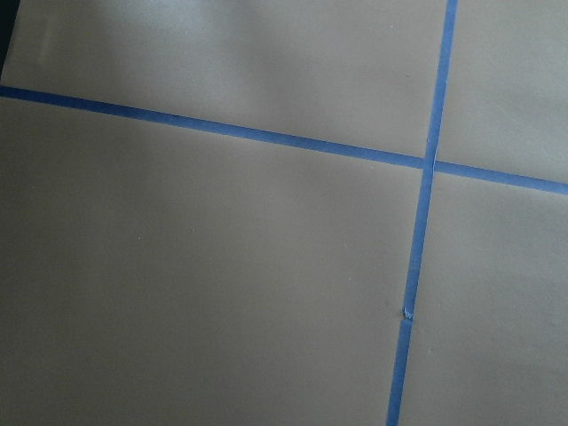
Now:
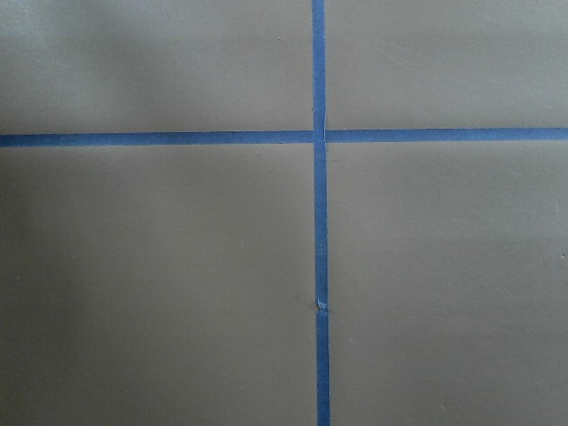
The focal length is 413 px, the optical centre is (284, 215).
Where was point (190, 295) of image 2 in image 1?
[290, 283]
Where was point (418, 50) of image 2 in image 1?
[525, 107]
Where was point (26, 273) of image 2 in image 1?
[147, 236]
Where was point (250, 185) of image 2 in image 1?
[361, 196]
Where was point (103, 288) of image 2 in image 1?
[214, 262]
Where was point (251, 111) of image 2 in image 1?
[372, 132]
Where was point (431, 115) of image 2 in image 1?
[529, 165]
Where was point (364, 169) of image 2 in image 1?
[463, 200]
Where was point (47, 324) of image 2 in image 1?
[157, 285]
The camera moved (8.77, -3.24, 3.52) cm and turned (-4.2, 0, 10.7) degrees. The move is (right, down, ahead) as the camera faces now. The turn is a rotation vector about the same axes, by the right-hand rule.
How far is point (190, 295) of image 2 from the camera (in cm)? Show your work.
In image 1: (290, 283)
Lens distortion: small
Without the rotation = (290, 283) rotated by (4.2, 0, -10.7) degrees = (300, 250)
Parallax in x = 300 - 190 = 110 px
Pixels from centre = 300 - 284 = 16 px
Depth = (focal length * move right - pixels from centre * move ahead) / parallax = (413 * 8.77 - 16 * 3.52) / 110 = (3622.01 - 56.32) / 110 = 3565.69 / 110 = 32.4 cm
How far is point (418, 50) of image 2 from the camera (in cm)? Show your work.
In image 1: (525, 107)
Lens distortion: small
Without the rotation = (525, 107) rotated by (4.2, 0, -10.7) degrees = (504, 30)
Parallax in x = 504 - 418 = 86 px
Pixels from centre = 504 - 284 = 220 px
Depth = (focal length * move right - pixels from centre * move ahead) / parallax = (413 * 8.77 - 220 * 3.52) / 86 = (3622.01 - 774.4) / 86 = 2847.61 / 86 = 33.1 cm
